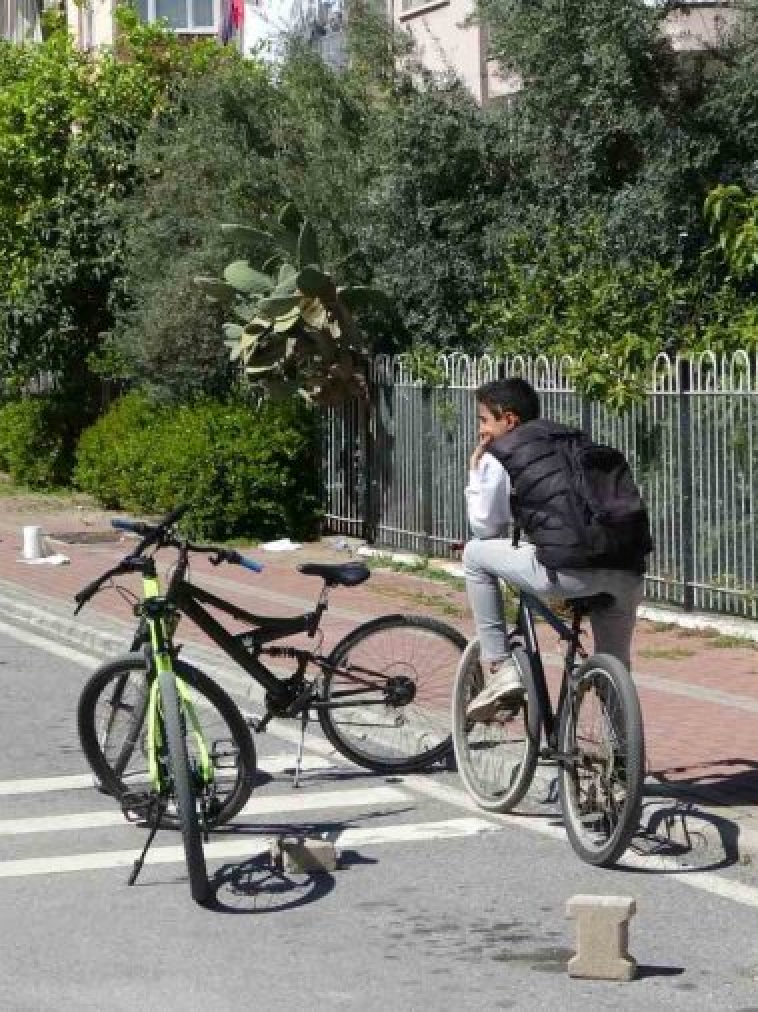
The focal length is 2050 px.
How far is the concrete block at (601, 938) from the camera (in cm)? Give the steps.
Edge pixels: (601, 894), (601, 980)
Physical size ~ 25.8 cm
Size in pixels = 980 - 894 = 86 px
Depth = focal length * physical size / size in pixels = 2050 * 25.8 / 86 = 615.0 cm
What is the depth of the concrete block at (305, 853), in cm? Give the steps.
Edge pixels: (270, 853), (339, 858)
Physical size ~ 25.0 cm
Size in pixels = sqrt((339 - 270)**2 + (858 - 853)**2) = 69 px
Depth = focal length * physical size / size in pixels = 2050 * 25.0 / 69 = 742.8 cm
